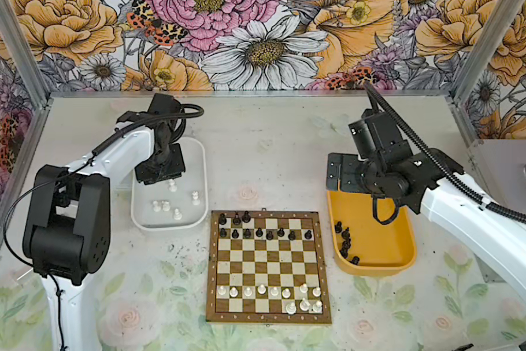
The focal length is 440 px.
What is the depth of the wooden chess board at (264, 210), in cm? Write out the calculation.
Endpoints: (212, 210), (316, 210)
Actual size ≈ 23.2 cm
Apparent size = 316 - 212 = 104 px
Distance from the camera = focal length · actual size / apparent size = 440 · 23.2 / 104 = 98.2 cm
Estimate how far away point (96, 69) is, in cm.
123.2
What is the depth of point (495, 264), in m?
0.504
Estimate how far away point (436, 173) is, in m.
0.571
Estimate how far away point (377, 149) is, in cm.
64.9
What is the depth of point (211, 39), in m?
1.150
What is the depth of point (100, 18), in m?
1.103
